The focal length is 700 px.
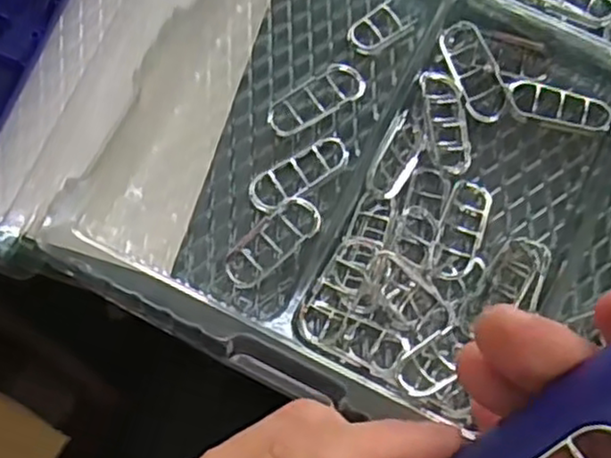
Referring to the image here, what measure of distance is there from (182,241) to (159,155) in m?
0.04

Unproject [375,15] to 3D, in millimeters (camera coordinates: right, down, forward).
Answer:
(37, -112, 371)

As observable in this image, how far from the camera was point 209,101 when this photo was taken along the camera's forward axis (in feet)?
1.18

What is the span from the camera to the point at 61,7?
359mm

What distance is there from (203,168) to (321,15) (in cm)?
10.5

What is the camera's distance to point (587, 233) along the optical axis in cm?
34.4

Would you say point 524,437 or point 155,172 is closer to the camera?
point 524,437

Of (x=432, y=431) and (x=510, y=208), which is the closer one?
(x=432, y=431)

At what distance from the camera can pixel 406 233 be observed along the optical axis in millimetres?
336

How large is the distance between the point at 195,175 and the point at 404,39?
0.427 ft

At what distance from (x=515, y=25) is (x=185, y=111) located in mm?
179

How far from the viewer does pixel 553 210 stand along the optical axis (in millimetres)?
347

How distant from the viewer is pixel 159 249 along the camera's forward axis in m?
0.34

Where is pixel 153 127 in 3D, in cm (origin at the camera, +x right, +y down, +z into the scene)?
(-7.6, -5.1, 35.3)

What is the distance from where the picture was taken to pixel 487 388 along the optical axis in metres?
0.19

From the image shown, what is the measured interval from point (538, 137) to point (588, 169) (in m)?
0.03

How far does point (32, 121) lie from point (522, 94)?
248 mm

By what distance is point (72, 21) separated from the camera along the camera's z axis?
370mm

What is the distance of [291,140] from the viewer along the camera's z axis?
1.168ft

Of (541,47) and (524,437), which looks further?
(541,47)

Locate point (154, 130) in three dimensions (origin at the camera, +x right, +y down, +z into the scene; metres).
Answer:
(-0.076, -0.050, 0.353)
